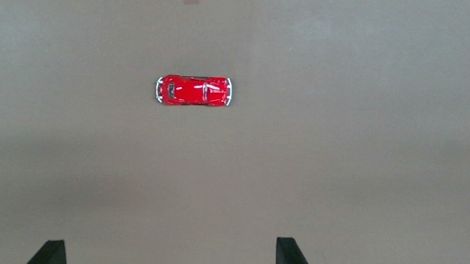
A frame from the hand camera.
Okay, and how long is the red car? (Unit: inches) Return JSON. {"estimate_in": 4.6}
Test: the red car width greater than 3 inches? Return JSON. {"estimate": false}
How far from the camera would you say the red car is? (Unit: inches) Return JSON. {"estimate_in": 21.4}
